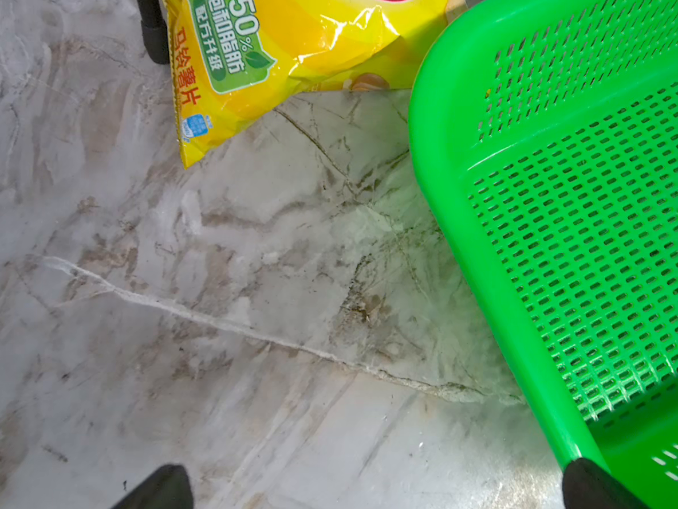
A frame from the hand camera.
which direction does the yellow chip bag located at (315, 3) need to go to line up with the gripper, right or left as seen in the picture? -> right
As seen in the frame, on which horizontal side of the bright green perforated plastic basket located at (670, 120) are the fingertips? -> left
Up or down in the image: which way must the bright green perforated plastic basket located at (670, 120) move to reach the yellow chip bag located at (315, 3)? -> up
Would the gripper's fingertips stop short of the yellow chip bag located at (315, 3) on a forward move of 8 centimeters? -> yes
